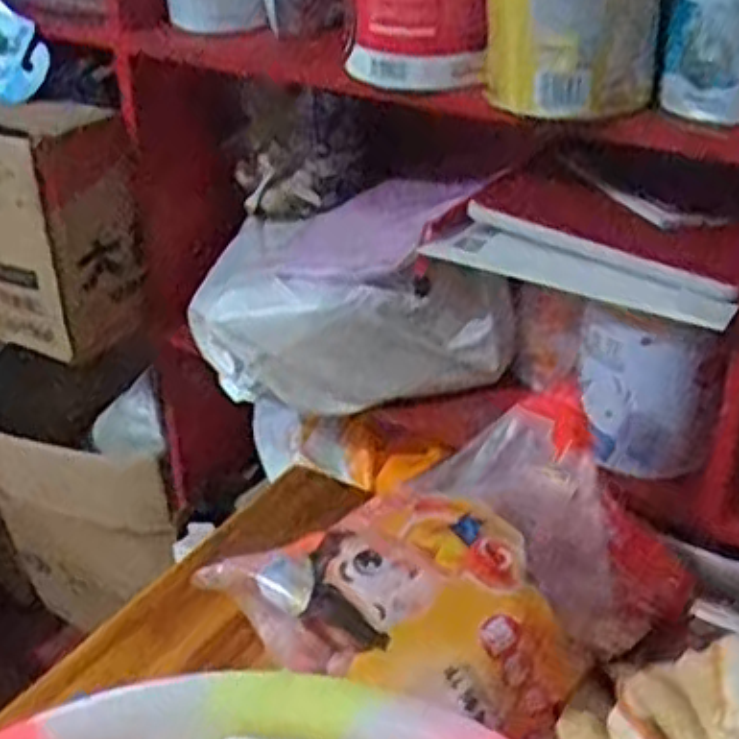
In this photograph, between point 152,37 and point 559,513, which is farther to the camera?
point 152,37

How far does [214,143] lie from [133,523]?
1.675 ft

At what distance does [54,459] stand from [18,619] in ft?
1.504

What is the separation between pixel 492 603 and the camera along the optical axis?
703 millimetres

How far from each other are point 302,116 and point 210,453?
0.419 metres

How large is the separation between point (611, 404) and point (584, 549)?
0.491 feet

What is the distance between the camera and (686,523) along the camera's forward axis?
91.0cm

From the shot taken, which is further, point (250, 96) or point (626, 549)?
point (250, 96)

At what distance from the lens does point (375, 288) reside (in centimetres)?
89.6

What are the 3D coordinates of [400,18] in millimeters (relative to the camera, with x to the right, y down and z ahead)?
(22, -255, 784)

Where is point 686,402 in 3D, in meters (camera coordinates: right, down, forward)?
(0.242, 0.025, 0.825)

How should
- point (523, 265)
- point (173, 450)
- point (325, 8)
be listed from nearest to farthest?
point (523, 265) < point (325, 8) < point (173, 450)

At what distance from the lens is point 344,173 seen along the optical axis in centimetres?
105.6

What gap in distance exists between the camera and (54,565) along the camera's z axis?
4.711ft

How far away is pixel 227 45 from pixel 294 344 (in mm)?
278

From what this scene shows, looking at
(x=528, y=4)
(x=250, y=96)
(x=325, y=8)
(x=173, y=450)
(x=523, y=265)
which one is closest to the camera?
(x=528, y=4)

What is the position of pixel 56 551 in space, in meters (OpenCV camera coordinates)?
(-0.410, 0.239, 1.403)

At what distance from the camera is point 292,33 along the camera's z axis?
94.5 cm

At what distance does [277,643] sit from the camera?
28.59 inches

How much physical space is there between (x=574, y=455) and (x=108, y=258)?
20.43 inches

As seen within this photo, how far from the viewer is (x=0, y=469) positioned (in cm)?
134.7

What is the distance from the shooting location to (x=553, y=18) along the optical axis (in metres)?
0.721

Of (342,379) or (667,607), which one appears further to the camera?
(342,379)
